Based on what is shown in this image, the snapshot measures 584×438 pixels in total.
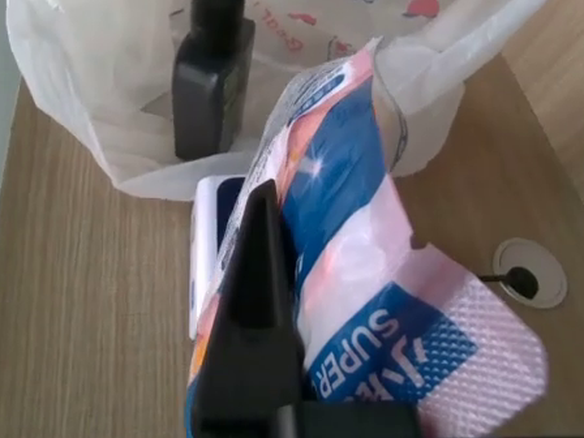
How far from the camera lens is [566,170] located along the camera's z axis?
406mm

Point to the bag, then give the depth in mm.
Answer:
(93,95), 289 mm

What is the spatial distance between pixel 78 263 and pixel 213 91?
0.145m

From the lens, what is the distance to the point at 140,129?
32.4 cm

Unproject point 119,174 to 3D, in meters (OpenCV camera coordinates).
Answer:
(-0.110, -0.029, 0.262)

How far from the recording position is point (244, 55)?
0.269m

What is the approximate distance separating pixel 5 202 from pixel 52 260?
2.33 inches

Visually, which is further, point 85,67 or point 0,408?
point 85,67

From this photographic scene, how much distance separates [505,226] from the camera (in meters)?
0.363

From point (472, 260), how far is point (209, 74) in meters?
0.238

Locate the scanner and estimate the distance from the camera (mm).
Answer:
[209, 237], 244 mm

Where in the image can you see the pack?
(368, 237)

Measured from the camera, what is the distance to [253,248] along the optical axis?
0.291 feet

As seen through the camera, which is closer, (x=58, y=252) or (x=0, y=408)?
(x=0, y=408)

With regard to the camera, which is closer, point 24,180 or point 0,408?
point 0,408

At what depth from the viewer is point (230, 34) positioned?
0.245 meters

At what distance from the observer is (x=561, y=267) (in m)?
0.352

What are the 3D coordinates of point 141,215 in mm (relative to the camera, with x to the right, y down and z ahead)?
(-109, -2, 299)

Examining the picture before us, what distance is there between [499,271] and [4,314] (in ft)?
1.144

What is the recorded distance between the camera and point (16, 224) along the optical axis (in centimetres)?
27.7
